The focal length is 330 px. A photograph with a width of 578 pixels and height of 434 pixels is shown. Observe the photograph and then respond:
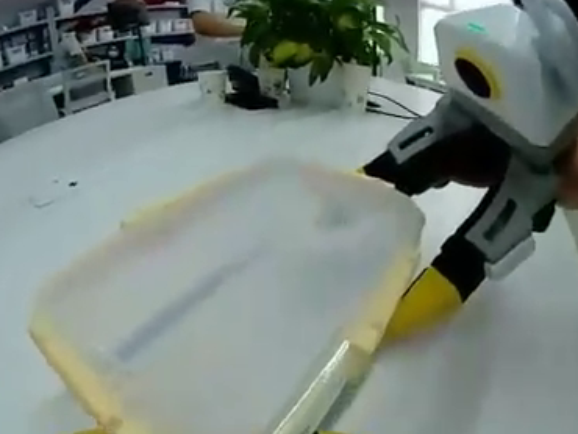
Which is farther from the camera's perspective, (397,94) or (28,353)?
(397,94)

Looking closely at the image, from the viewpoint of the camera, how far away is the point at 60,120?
2.460 ft

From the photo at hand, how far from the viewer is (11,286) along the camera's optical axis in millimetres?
189

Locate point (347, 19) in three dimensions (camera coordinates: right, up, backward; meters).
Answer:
(0.143, 0.417, -0.600)

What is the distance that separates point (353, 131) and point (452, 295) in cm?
46.5

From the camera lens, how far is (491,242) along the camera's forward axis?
0.471 ft

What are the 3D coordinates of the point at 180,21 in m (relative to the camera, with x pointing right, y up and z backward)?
(-1.654, 3.580, -4.910)

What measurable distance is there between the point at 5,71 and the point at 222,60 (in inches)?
185.39

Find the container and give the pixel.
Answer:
[224, 308]

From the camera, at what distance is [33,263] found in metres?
0.21

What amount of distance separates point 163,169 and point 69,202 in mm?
119

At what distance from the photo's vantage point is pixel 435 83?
300.7 centimetres

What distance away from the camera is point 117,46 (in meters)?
3.89

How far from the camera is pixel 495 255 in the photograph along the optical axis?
0.457ft

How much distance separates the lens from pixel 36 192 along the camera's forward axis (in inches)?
13.13

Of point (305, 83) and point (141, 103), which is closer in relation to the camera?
point (305, 83)

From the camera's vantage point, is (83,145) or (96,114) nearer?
(83,145)

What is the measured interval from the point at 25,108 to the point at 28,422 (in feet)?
3.26
